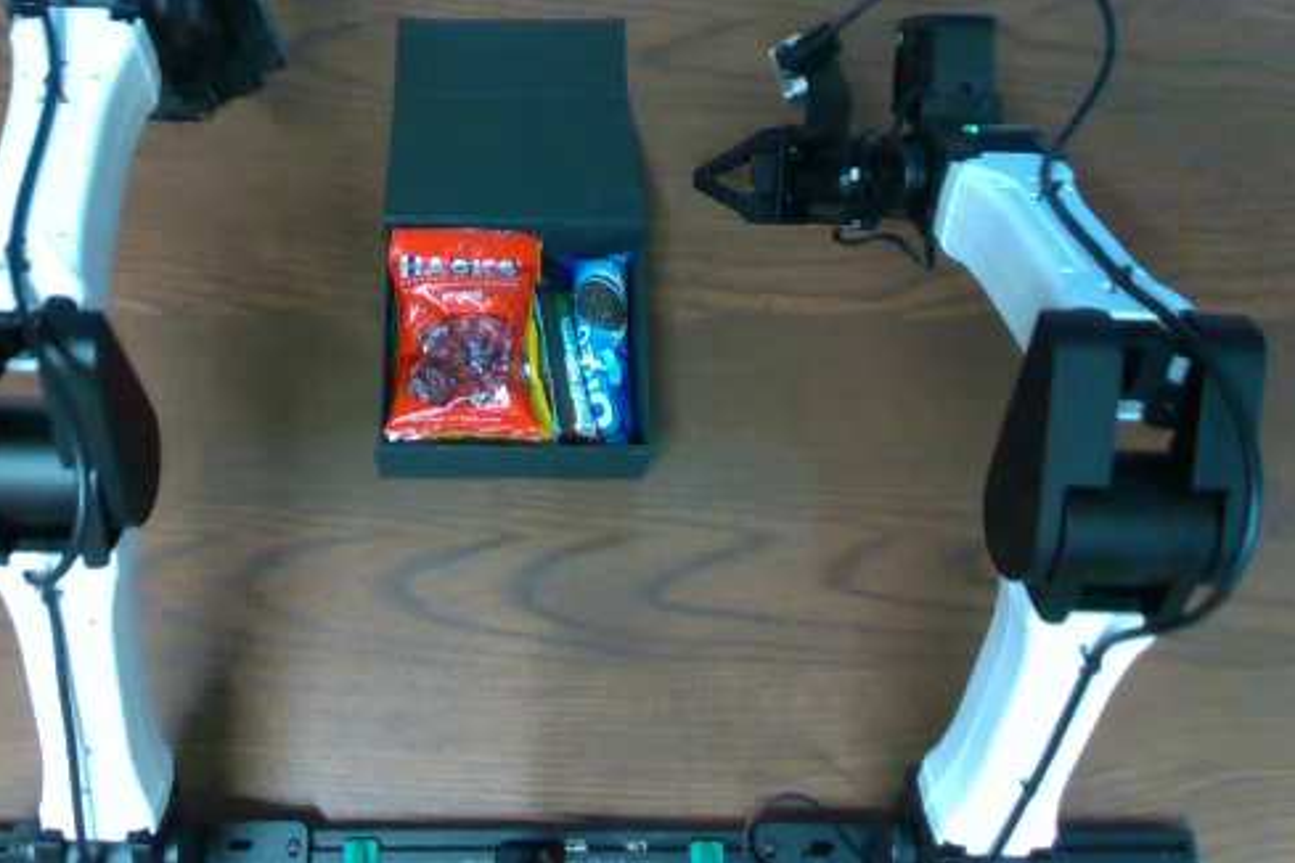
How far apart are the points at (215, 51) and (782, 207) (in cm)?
38.3
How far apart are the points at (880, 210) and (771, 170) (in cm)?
8.2
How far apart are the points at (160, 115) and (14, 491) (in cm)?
34.3
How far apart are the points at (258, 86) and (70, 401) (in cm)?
36.8
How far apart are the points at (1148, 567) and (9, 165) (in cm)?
54.0
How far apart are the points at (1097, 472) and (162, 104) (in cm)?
60.3
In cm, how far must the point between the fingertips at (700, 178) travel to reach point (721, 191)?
2.8
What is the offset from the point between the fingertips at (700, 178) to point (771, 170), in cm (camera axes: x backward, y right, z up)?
6.7, 3.9, -0.6
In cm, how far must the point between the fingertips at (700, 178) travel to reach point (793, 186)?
10.4
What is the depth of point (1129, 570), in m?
0.526
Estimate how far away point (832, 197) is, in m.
0.814
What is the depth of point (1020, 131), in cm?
70.1
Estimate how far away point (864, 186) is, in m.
0.801
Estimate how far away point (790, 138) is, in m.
0.811
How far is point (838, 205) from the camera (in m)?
0.816
